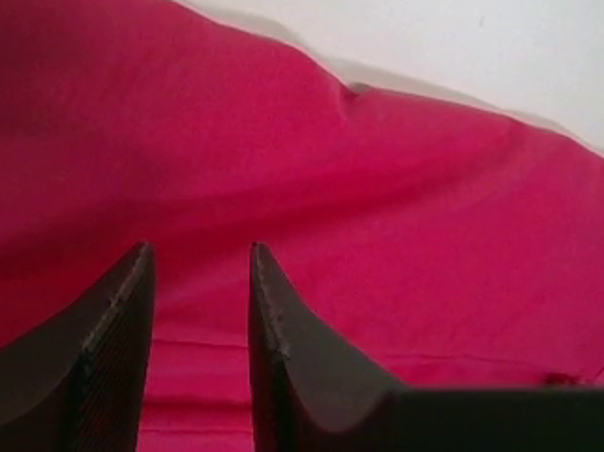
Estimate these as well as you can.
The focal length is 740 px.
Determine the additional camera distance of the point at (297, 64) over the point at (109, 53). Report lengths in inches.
My estimate is 1.4 inches.
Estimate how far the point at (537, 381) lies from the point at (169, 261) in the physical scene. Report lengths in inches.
About 9.5 inches apart.
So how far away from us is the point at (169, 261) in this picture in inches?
The depth is 7.8 inches.
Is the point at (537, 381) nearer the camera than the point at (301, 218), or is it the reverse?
The point at (301, 218).
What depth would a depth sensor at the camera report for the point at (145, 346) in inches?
Roughly 5.5 inches.
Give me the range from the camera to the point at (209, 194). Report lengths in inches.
7.7 inches from the camera.
